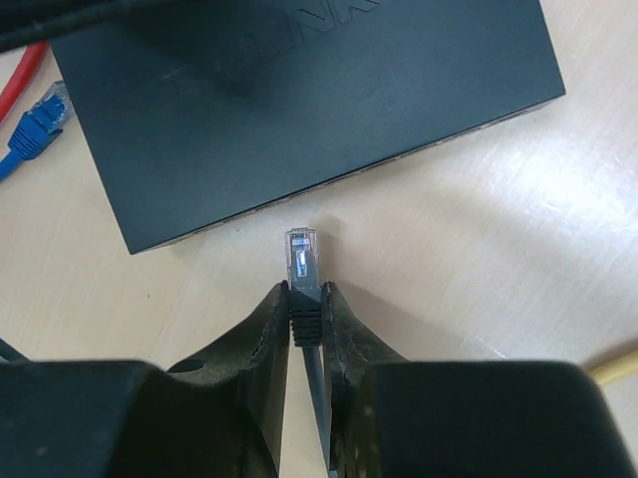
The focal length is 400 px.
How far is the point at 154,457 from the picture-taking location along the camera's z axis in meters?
0.036

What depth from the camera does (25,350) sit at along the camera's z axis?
8.28 inches

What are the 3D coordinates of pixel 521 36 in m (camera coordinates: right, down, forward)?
(0.059, -0.060, 0.114)

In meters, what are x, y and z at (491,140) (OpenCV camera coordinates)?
(0.062, -0.036, 0.141)

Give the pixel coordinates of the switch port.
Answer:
(337,180)

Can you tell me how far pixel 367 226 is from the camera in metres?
0.157

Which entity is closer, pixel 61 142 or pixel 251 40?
pixel 251 40

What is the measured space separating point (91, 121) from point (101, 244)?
2.60 inches

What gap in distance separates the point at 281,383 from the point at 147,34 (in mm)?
125

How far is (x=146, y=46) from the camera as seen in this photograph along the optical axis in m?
0.137

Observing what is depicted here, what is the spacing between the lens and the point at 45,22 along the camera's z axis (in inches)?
3.28

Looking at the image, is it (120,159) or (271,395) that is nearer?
(271,395)

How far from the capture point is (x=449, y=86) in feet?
0.395

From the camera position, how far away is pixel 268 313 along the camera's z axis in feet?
0.365

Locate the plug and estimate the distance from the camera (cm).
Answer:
[301,254], 14.2 cm

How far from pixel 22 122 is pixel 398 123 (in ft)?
0.556

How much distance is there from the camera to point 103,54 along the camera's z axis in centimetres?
14.1

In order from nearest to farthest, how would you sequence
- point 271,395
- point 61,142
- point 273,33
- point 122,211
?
1. point 271,395
2. point 273,33
3. point 122,211
4. point 61,142

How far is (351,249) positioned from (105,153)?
0.331ft
